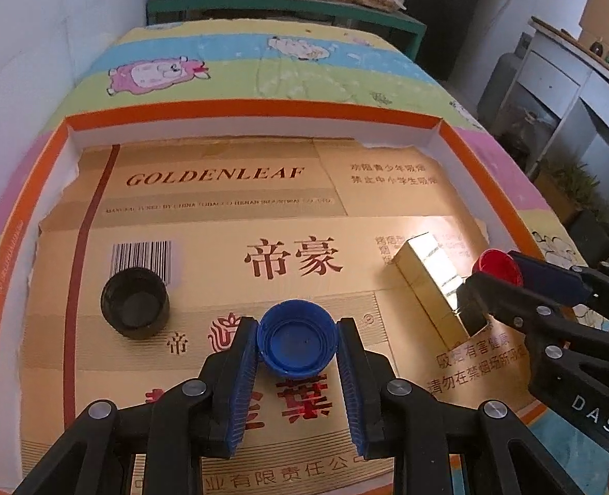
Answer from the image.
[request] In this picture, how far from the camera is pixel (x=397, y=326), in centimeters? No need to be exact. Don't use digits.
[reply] fifteen centimetres
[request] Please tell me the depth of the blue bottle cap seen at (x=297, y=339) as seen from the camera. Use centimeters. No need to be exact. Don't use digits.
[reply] twelve centimetres
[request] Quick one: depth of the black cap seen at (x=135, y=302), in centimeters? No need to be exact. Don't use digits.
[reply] twelve centimetres
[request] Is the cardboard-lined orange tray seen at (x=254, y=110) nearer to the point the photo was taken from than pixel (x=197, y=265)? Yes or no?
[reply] no
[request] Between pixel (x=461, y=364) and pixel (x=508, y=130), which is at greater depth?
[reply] pixel (x=508, y=130)
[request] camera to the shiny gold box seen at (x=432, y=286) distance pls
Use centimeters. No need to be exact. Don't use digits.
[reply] fifteen centimetres
